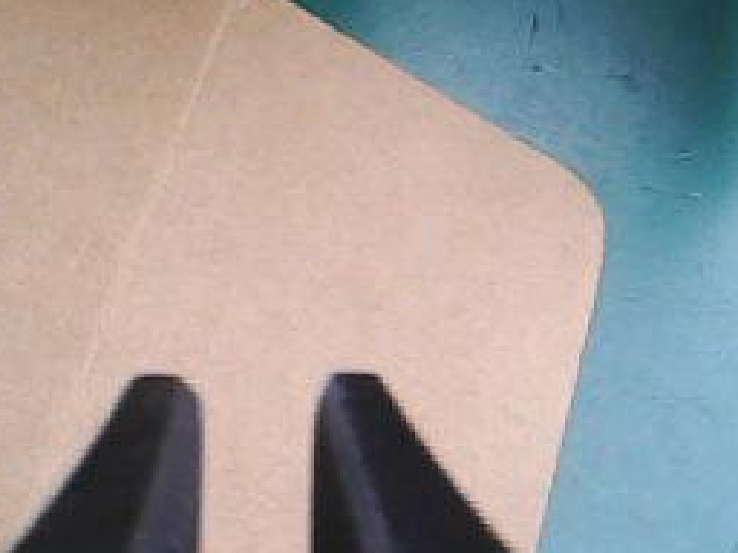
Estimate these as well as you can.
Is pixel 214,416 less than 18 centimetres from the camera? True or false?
False

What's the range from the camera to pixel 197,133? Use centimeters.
32.2

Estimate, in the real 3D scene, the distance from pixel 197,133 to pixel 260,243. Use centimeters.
3.1

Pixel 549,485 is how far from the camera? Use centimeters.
29.9

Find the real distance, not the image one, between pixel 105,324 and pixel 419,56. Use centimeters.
9.6

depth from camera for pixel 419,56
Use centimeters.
33.3

